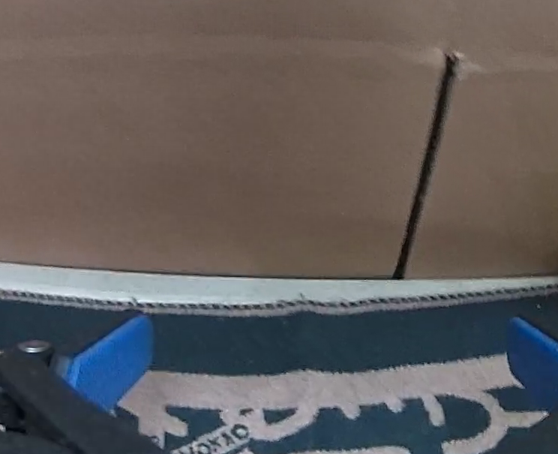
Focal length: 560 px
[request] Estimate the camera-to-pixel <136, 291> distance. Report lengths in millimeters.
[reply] 226 millimetres
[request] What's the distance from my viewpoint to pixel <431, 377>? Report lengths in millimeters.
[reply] 199 millimetres
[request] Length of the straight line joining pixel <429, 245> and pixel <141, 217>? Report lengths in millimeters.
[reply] 114 millimetres
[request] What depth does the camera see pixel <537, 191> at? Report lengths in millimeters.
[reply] 207 millimetres
